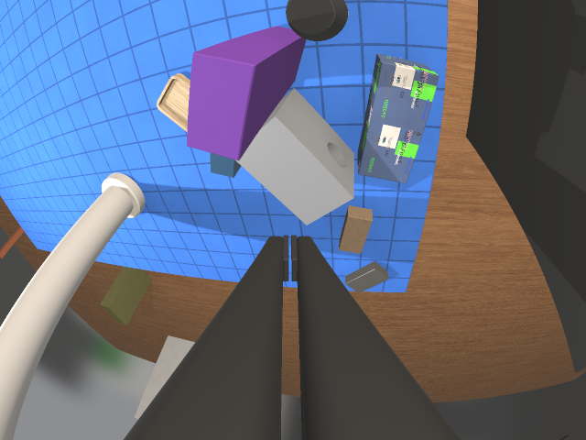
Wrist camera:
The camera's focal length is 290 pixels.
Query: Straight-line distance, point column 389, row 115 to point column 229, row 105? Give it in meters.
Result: 0.168 metres
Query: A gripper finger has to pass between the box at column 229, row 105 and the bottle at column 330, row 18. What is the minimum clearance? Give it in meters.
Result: 0.006 metres
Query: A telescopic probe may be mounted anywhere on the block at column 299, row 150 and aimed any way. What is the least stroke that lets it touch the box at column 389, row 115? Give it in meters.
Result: 0.005 metres
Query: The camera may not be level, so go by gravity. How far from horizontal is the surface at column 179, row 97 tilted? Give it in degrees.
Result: 0 deg
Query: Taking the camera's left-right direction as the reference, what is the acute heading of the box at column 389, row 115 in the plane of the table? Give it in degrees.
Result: 86 deg
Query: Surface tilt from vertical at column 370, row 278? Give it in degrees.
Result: 89 deg
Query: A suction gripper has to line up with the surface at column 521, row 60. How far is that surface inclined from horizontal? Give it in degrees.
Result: 90 deg
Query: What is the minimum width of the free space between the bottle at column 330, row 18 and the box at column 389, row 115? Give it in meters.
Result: 0.044 metres
